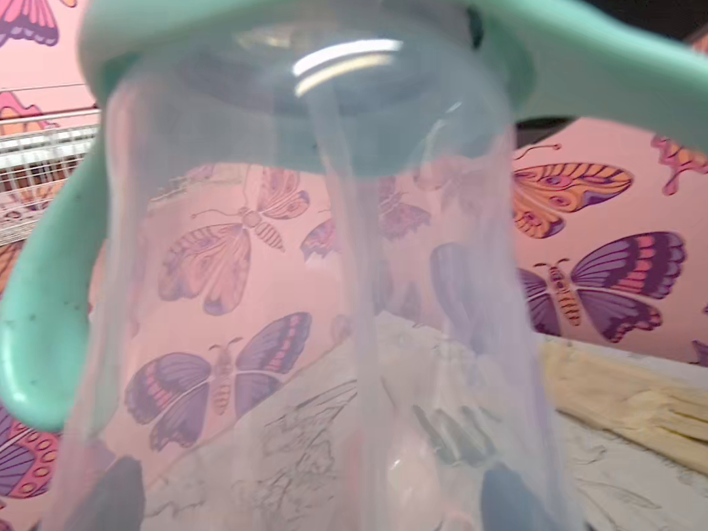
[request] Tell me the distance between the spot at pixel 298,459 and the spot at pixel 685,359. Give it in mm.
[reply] 756mm
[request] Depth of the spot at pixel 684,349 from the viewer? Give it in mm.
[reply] 654mm
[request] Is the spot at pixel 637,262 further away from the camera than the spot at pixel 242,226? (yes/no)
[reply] Yes
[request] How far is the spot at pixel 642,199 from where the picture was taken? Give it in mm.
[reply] 621mm
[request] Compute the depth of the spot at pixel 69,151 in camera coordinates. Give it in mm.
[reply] 468mm
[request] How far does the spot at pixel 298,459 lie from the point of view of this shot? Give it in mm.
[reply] 60mm
